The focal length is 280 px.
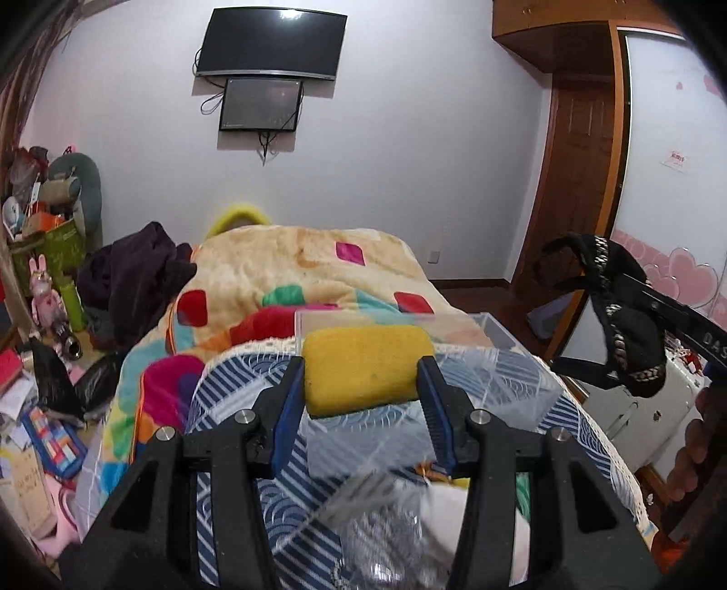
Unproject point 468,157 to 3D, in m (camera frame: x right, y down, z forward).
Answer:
(0.704, -0.920, 1.637)

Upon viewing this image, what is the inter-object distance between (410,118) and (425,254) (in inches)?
36.57

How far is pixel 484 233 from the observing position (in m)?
2.001

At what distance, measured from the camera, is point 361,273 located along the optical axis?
0.711 meters

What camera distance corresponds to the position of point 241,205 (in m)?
1.339

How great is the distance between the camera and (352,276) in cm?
67.5

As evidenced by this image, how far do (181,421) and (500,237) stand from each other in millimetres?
2344

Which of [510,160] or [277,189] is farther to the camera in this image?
[510,160]

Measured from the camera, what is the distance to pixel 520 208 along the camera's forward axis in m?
2.016

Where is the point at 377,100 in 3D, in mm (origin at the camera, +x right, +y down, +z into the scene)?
(74, -1077, 1288)

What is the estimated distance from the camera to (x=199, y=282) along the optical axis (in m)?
0.574

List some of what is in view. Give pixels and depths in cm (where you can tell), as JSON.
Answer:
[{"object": "patterned bed cover", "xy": [236, 386], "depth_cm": 26.7}, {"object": "yellow rectangular foam sponge", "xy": [367, 366], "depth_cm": 11.8}, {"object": "clear plastic storage box", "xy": [500, 359]}]

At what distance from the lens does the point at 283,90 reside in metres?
1.057

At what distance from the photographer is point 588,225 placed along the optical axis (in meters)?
1.451

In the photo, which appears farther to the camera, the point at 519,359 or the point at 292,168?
the point at 292,168

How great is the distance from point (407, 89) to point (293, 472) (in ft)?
5.774

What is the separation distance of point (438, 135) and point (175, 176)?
5.063 feet
